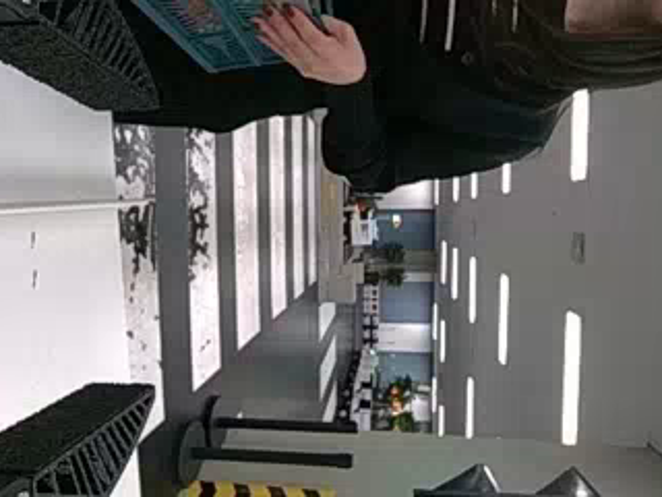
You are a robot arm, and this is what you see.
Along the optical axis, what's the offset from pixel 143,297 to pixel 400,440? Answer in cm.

~88 centimetres.

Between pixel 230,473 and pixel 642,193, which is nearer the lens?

Pixel 230,473.

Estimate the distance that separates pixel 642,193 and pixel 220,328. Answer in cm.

~285 centimetres.

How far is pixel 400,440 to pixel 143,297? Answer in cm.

~185 centimetres.

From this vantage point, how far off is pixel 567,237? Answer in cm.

~406 centimetres.

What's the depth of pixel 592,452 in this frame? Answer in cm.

~270 centimetres.

